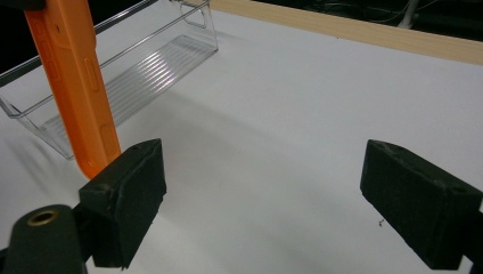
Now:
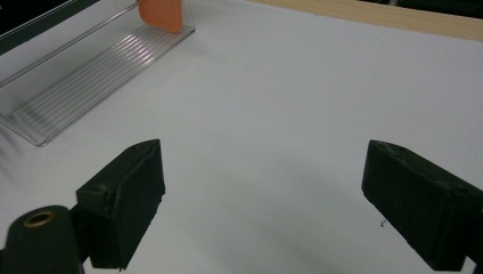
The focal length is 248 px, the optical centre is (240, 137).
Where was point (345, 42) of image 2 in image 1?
[367, 66]
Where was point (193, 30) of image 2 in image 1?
[216, 49]
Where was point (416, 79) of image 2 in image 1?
[440, 105]
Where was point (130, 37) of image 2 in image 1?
[156, 54]
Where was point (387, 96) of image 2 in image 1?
[411, 121]
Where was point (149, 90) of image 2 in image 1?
[175, 108]
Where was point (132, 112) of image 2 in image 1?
[159, 128]
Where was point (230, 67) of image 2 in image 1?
[253, 88]
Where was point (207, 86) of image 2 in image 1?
[231, 105]
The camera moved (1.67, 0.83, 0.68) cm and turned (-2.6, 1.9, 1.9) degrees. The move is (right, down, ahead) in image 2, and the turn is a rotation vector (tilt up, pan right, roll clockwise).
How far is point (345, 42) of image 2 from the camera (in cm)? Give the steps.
In image 1: (367, 66)
Lens distortion: small
With the camera's turn undone = (367, 66) rotated by (2.6, -1.9, -1.9) degrees = (356, 51)
Parallax in x = 356 - 345 = 11 px
Pixels from centre = 356 - 240 = 116 px
Depth = (focal length * move right - pixels from centre * move ahead) / parallax = (248 * 1.67 - 116 * 0.68) / 11 = (414.16 - 78.88) / 11 = 335.28 / 11 = 30.5 cm
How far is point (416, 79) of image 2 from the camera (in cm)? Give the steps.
In image 1: (440, 105)
Lens distortion: small
With the camera's turn undone = (440, 105) rotated by (2.6, -1.9, -1.9) degrees = (427, 88)
Parallax in x = 427 - 416 = 11 px
Pixels from centre = 427 - 240 = 187 px
Depth = (focal length * move right - pixels from centre * move ahead) / parallax = (248 * 1.67 - 187 * 0.68) / 11 = (414.16 - 127.16) / 11 = 287 / 11 = 26.1 cm
